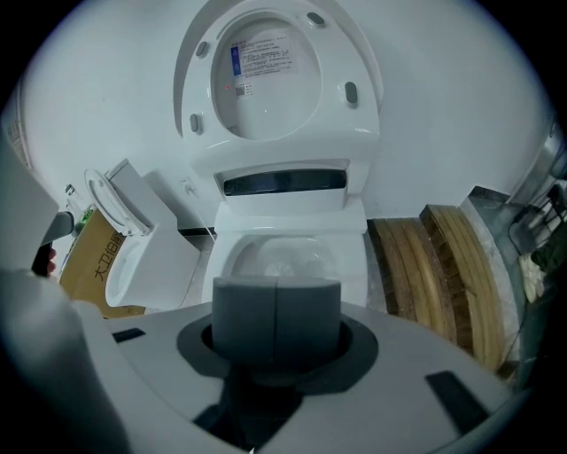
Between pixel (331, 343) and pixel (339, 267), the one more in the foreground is pixel (331, 343).
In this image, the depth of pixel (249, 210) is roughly 337 mm.
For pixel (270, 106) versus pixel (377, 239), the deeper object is pixel (377, 239).
